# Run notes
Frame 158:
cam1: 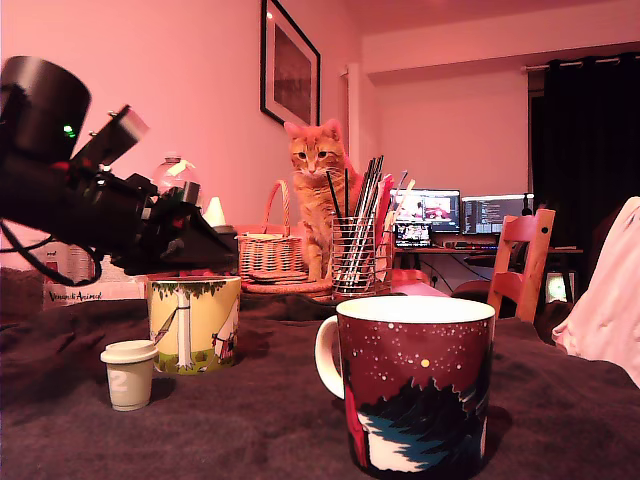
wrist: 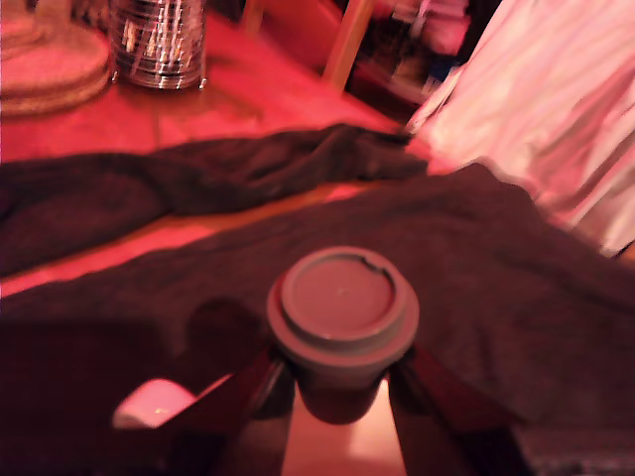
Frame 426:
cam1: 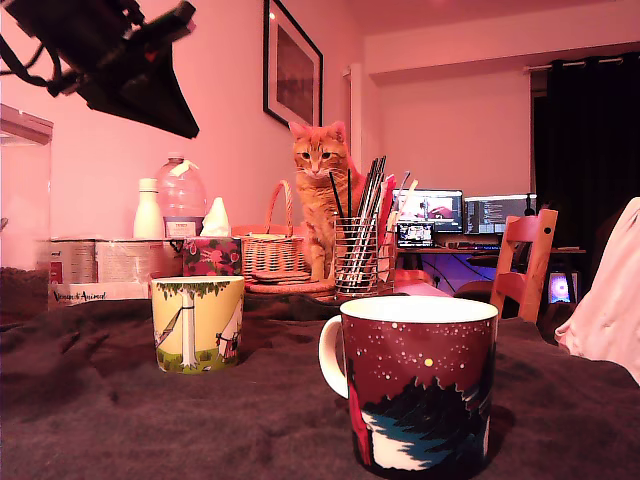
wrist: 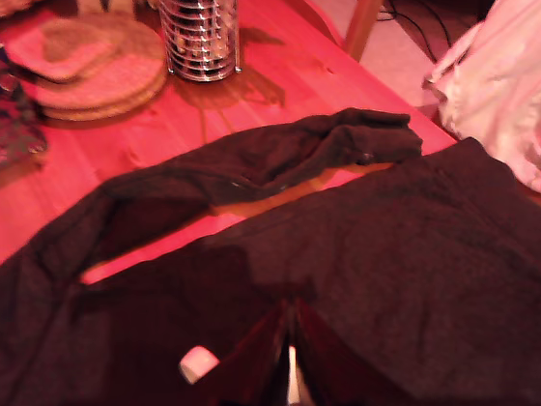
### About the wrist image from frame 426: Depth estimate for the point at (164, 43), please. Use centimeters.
Approximately 54.2cm.

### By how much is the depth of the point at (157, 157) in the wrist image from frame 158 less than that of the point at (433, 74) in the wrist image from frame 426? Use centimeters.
34.5cm.

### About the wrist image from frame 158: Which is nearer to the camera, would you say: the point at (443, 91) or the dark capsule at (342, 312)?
The dark capsule at (342, 312).

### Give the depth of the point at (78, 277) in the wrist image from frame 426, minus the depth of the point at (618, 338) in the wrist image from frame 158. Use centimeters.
7.3cm.

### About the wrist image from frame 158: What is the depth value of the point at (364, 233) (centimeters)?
Approximately 32.1cm.

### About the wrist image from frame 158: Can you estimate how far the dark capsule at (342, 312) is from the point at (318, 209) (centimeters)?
Approximately 23.7cm.

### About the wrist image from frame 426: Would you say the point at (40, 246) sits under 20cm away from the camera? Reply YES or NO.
NO.

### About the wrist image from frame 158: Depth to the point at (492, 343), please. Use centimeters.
Approximately 26.2cm.

